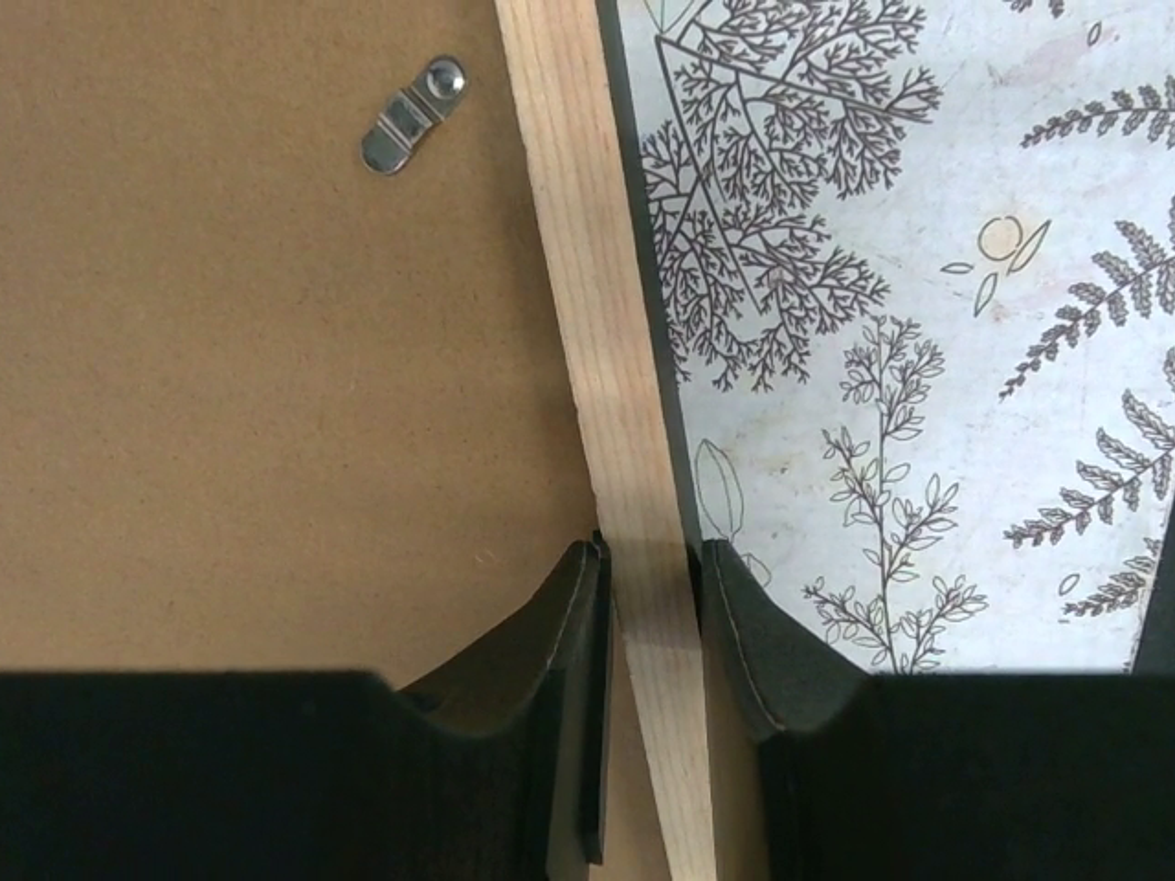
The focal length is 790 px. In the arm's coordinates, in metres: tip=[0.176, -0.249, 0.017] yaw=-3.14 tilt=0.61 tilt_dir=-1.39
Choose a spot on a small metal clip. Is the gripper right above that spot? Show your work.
Small metal clip: at (421, 105)
Spot straight below the gripper: (658, 548)
Error right in the picture: about -0.040 m
Error up in the picture: about 0.078 m
Picture right, in the arm's axes = (cos(yaw), sin(yaw)) = (cos(-3.14), sin(-3.14)) = (-1.000, -0.002)
Picture up, in the arm's axes = (-sin(yaw), cos(yaw)) = (0.002, -1.000)
Move = error right * picture right + error up * picture up = -0.040 * (-1.000, -0.002) + 0.078 * (0.002, -1.000) = (0.040, -0.078) m
Target = tip + move = (0.176, -0.249) + (0.040, -0.078) = (0.216, -0.327) m
Distance to move = sqrt(0.040^2 + (-0.078)^2) = 0.088 m
Lined up (within 0.02 m)? 0.088 >= 0.02, so no
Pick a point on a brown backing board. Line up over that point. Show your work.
Brown backing board: at (235, 463)
Spot straight below the gripper: (658, 548)
Error right in the picture: about -0.084 m
Error up in the picture: about 0.013 m
Picture right, in the arm's axes = (cos(yaw), sin(yaw)) = (cos(-3.14), sin(-3.14)) = (-1.000, -0.002)
Picture up, in the arm's axes = (-sin(yaw), cos(yaw)) = (0.002, -1.000)
Move = error right * picture right + error up * picture up = -0.084 * (-1.000, -0.002) + 0.013 * (0.002, -1.000) = (0.084, -0.013) m
Target = tip + move = (0.176, -0.249) + (0.084, -0.013) = (0.260, -0.262) m
Distance to move = sqrt(0.084^2 + (-0.013)^2) = 0.085 m
Already lined up (within 0.02 m)? 0.085 >= 0.02, so no
